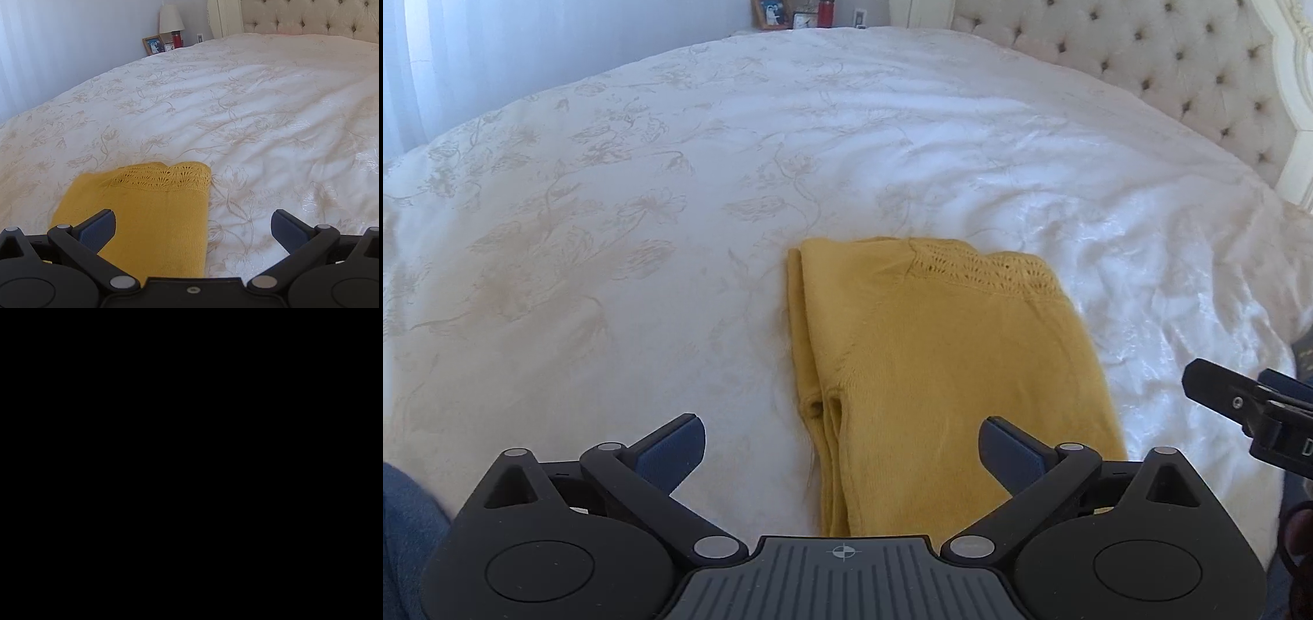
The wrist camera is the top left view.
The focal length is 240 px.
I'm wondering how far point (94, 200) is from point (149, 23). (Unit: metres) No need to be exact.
about 1.90 metres
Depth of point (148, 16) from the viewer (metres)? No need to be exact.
about 1.77 metres
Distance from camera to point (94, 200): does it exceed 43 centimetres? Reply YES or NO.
NO
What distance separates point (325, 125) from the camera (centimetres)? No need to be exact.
about 43 centimetres
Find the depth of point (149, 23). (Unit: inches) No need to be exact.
about 71 inches
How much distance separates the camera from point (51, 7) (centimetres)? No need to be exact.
about 121 centimetres
